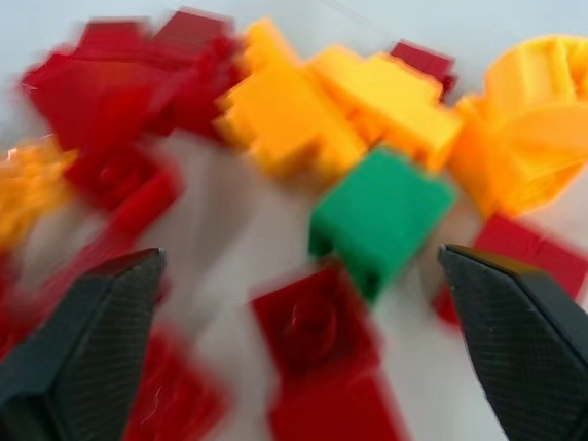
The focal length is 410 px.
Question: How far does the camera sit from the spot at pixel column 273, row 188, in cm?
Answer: approximately 15.6 centimeters

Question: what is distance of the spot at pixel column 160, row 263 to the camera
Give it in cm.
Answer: approximately 9.8 centimeters

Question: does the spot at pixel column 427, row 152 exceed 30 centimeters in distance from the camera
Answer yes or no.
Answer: no

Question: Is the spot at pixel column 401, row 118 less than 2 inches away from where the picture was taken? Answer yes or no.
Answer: no

